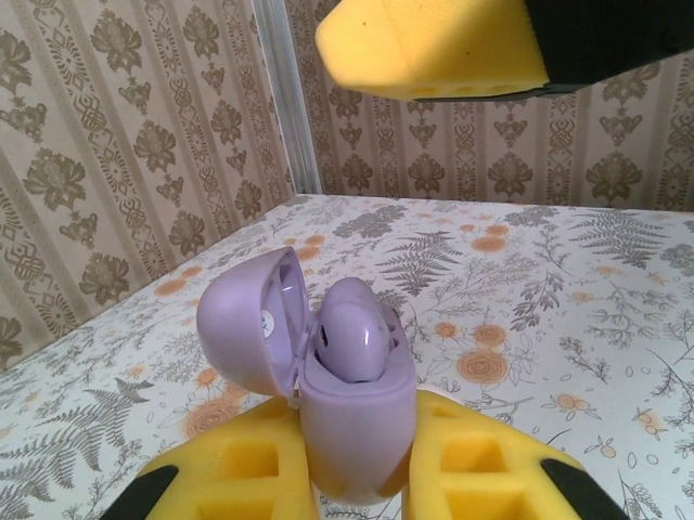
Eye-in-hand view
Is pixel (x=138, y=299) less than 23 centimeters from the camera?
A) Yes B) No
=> B)
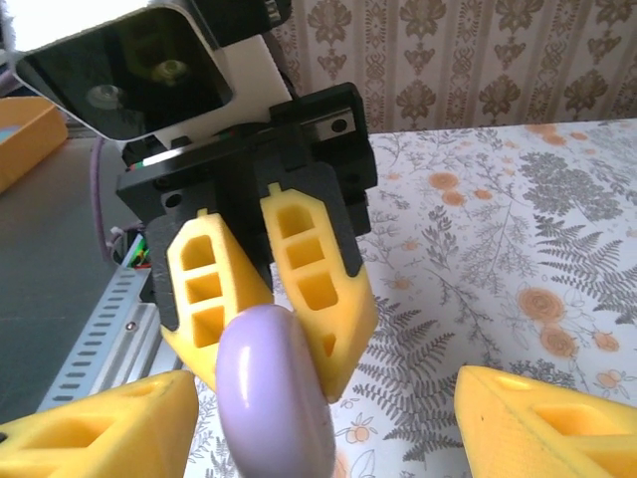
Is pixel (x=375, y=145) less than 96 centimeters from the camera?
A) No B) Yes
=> B)
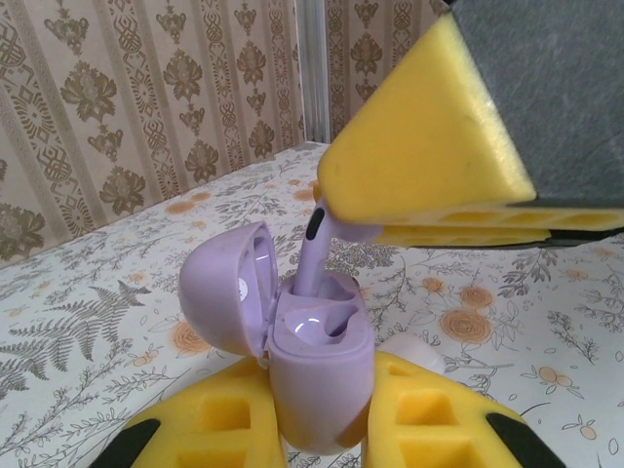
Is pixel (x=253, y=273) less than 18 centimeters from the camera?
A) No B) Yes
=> B)
